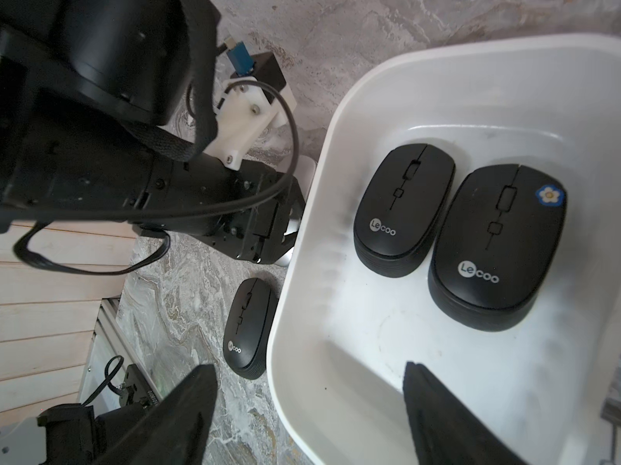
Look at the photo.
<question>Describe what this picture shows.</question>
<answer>A close view from a gripper shows black computer mice in and beside a white tray on a marbled surface, with black robot arms nearby.</answer>
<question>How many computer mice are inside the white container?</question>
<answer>There are two computer mice inside the white container.</answer>
<question>Distance, the flower sticker at 550,195 to the point at 391,186 in meters?</question>
<answer>0.090 meters</answer>
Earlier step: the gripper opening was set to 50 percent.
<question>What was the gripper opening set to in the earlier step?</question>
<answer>The gripper opening was set to 50 percent.</answer>
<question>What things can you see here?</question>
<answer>Computer mice, a white tray, robot arms, a marbled surface</answer>
<question>distance camera the flower sticker at 550,195
Measure in meters.</question>
<answer>0.145 meters</answer>
